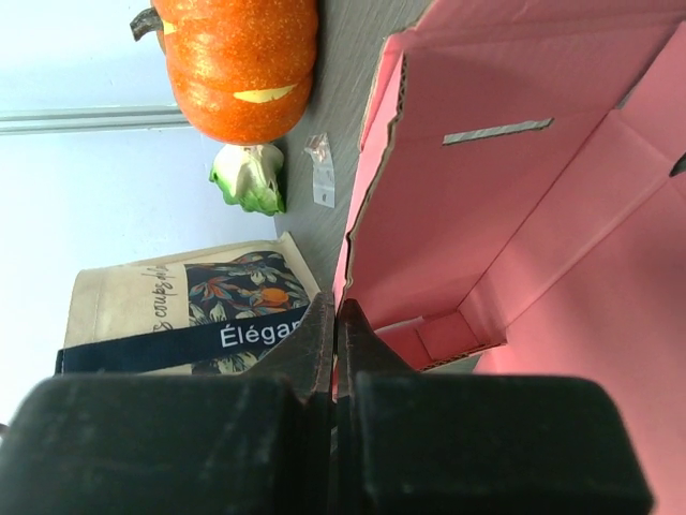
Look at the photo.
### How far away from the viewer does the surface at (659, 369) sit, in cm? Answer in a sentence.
In camera coordinates, the surface at (659, 369) has a depth of 12.2 centimeters.

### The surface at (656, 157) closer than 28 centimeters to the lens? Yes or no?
yes

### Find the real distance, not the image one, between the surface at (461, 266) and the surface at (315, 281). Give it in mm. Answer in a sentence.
In the real scene, the surface at (461, 266) and the surface at (315, 281) are separated by 351 millimeters, point to point.

